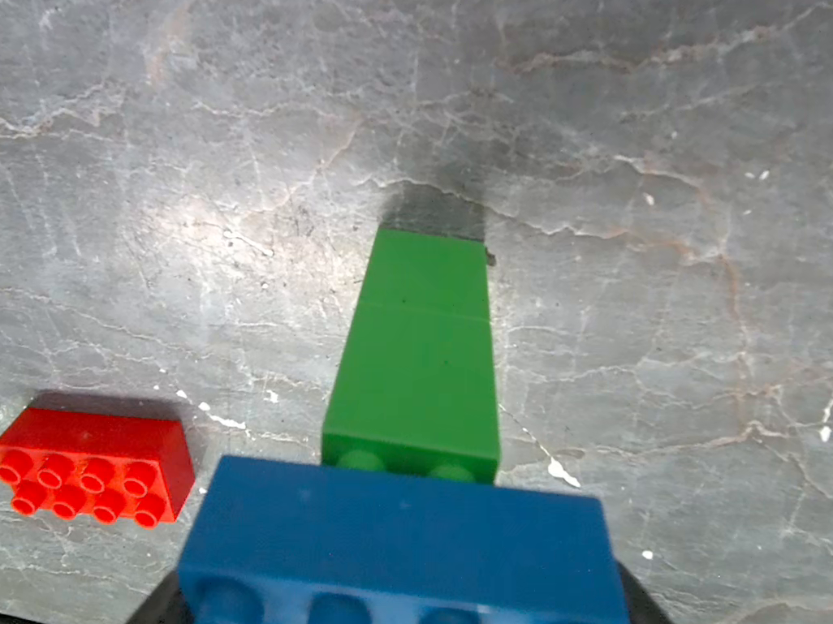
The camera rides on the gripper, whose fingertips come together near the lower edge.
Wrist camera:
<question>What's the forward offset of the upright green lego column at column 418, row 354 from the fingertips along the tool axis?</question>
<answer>about 0.033 metres</answer>
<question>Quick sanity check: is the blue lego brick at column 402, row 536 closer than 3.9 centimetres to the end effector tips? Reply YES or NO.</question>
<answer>YES</answer>
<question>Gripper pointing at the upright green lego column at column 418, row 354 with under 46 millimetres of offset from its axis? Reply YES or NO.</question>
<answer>YES</answer>
